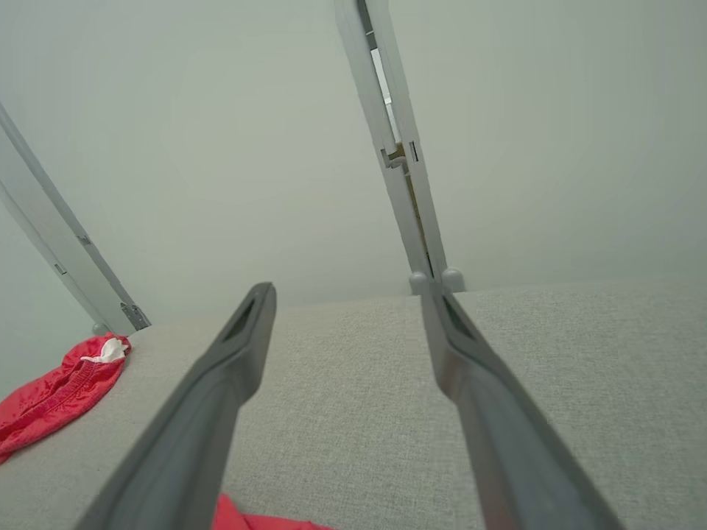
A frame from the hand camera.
Q1. Give me the range from the camera to pixel (187, 51). Measure in millimetres.
A1. 686

Q2. Please give distance of pixel (275, 73) from pixel (40, 51). Measure in millimetres.
A2. 640

Q3. How far is pixel (673, 227) from where the picture was taken? Measure in millimetres.
A3. 580

Q4. Which is closest to the camera between pixel (571, 382) and pixel (275, 73)?
A4. pixel (571, 382)

Q5. I want the depth gap: how far behind pixel (531, 117) is pixel (40, 51)? Measure in millimetres.
A5. 228

Q6. Tell me the distance from the viewpoint to pixel (490, 132). Measure in millimetres.
A6. 596

Q7. Could you tell me how far apart pixel (531, 117) and pixel (571, 382) really are? Measure in millimetres.
A7. 437

